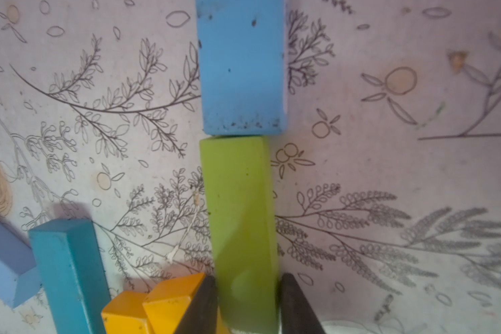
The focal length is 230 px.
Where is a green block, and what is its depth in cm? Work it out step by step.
Position in the image: (236, 208)
Edge pixels: (233, 137), (251, 332)
Span in pixels = √((251 - 233)² + (332 - 137)²) = 196 px
True span ≈ 7.1 cm
Distance = focal length · true span / span in pixels = 230 · 7.1 / 196 = 8.3 cm
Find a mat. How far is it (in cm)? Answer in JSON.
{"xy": [417, 180], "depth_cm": 7.6}
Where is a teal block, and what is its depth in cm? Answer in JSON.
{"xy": [68, 277], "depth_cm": 11.8}
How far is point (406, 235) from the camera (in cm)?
8.0
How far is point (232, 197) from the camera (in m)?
0.081
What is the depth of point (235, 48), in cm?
7.1
